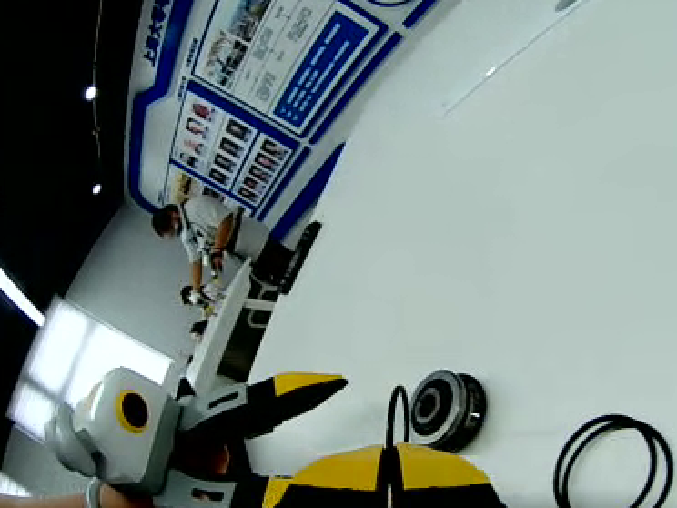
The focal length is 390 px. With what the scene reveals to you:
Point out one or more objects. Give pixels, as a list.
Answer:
- thin rubber ring [395, 417]
- loose ring [614, 476]

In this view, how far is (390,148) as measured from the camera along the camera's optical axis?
0.594 metres

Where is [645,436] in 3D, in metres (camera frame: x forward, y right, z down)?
(0.088, 0.101, 0.062)

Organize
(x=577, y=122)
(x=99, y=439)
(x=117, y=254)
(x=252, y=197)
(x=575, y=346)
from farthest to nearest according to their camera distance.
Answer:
(x=117, y=254), (x=252, y=197), (x=577, y=122), (x=99, y=439), (x=575, y=346)

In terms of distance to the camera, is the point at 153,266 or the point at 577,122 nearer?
the point at 577,122

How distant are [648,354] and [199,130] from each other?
3.517 meters

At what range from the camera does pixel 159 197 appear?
4238mm

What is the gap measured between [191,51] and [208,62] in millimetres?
165

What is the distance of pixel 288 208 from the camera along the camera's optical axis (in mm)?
3710

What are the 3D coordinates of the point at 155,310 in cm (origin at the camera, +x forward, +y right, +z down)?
(423.6, -222.0, 65.5)

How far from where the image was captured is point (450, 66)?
0.545 metres

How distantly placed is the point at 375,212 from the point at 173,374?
14.200 feet

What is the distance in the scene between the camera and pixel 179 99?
2887 mm

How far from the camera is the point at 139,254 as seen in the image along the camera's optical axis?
172.98 inches

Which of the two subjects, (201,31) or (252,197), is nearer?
(201,31)

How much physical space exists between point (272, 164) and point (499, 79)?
3.064m

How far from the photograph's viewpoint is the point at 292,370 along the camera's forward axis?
472 millimetres

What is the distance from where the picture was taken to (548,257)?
0.183 m
